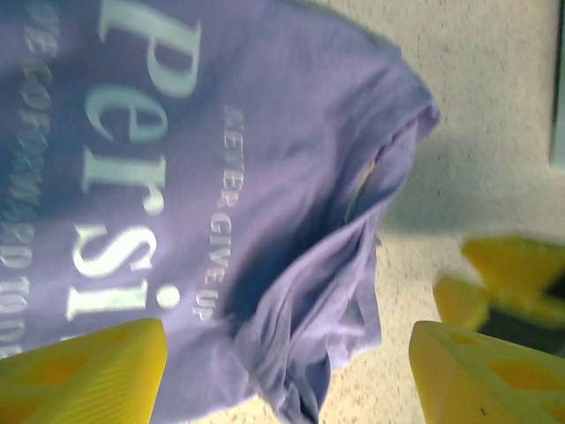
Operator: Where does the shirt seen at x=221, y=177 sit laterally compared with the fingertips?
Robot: left by 33 mm
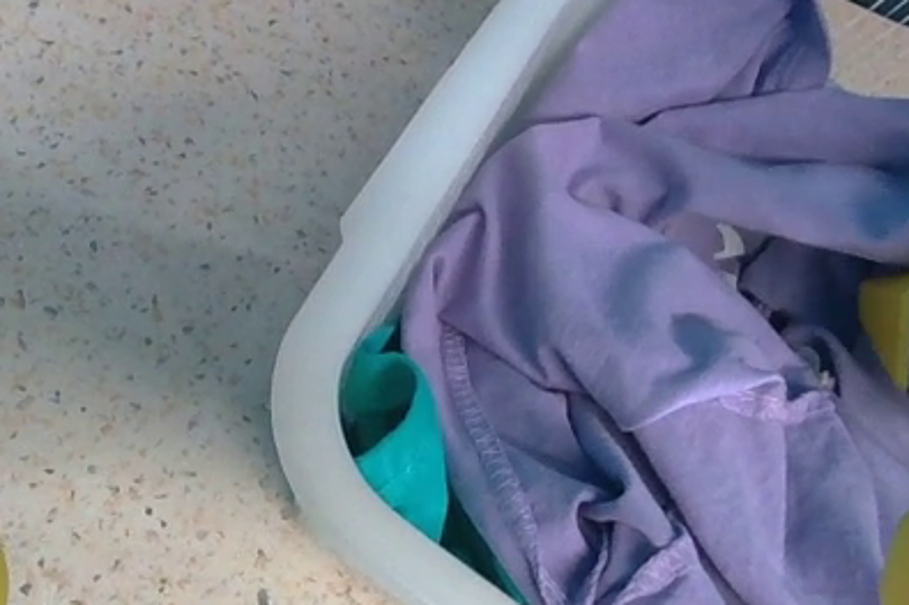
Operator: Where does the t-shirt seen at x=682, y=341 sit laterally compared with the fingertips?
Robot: right by 67 mm
